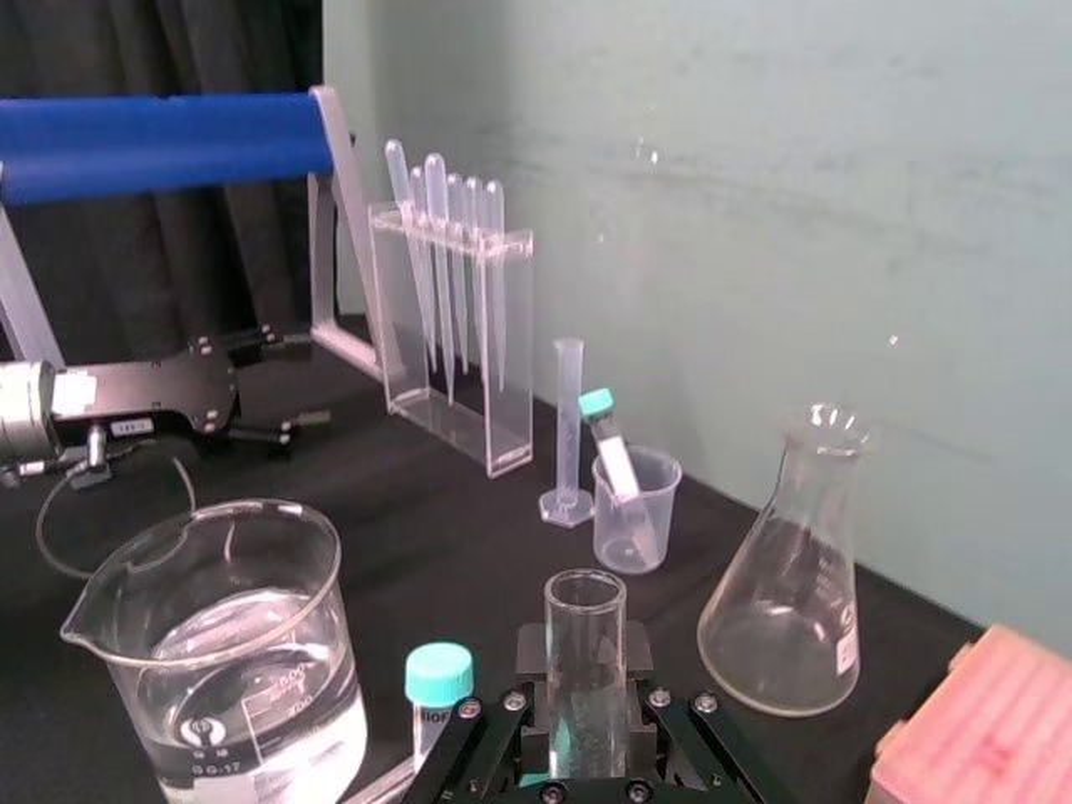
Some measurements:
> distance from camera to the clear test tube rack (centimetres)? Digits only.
53.4
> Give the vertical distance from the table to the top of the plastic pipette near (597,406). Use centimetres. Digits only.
10.9
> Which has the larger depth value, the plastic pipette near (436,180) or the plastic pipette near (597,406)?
plastic pipette near (436,180)
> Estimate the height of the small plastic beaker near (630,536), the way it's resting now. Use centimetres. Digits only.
6.4
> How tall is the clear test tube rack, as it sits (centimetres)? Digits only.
18.4
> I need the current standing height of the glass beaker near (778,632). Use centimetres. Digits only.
15.0
